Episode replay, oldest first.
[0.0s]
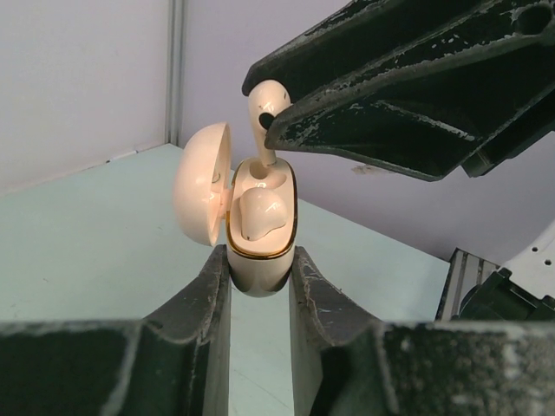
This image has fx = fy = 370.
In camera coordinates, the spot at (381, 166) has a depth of 13.9 cm.
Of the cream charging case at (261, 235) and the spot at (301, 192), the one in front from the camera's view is the cream charging case at (261, 235).
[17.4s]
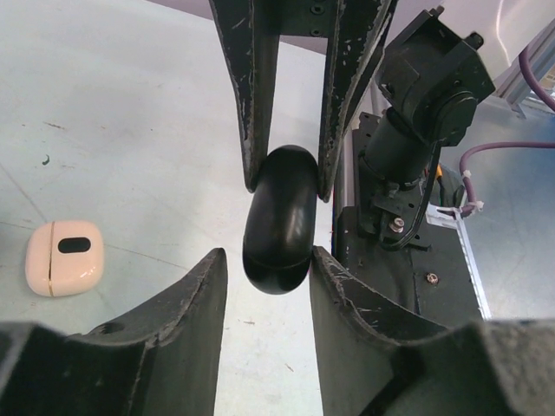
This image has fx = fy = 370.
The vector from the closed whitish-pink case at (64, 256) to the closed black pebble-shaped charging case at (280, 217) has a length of 17.1 cm.
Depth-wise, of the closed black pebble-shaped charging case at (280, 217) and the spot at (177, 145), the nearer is the closed black pebble-shaped charging case at (280, 217).
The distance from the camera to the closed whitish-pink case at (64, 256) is 22.9 cm.
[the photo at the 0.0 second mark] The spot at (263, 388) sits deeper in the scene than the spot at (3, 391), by 38.3 cm.
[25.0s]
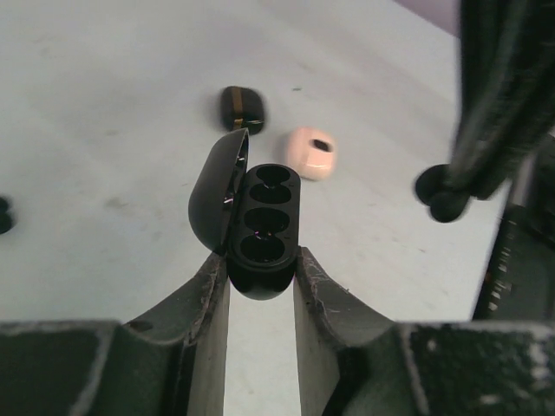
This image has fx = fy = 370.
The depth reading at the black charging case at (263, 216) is 13.8 cm.
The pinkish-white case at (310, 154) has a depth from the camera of 32.1 cm.
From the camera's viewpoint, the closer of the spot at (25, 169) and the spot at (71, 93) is the spot at (25, 169).
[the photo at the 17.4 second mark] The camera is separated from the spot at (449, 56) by 27.9 cm.
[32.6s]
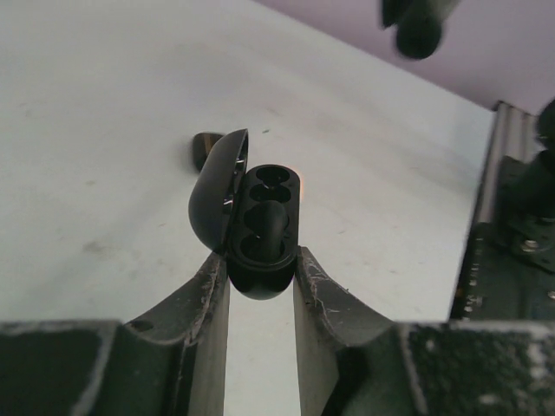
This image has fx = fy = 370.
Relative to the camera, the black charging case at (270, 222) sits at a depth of 12.4 cm.
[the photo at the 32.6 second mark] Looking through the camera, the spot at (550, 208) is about 40.9 cm away.
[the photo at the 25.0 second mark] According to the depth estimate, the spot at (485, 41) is 12.1 cm from the camera.
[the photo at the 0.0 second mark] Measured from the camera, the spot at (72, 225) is 59.7 cm away.
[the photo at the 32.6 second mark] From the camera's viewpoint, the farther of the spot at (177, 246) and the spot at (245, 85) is the spot at (245, 85).
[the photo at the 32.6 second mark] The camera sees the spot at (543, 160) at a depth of 40.3 cm.
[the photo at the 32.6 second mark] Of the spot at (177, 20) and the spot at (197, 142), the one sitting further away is the spot at (177, 20).
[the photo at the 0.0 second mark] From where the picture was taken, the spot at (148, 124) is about 89.6 cm away.
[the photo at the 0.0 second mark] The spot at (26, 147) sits 65.4 cm from the camera.
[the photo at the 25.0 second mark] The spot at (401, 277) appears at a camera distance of 30.2 cm.
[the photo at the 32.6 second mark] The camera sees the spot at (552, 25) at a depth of 58.9 cm.
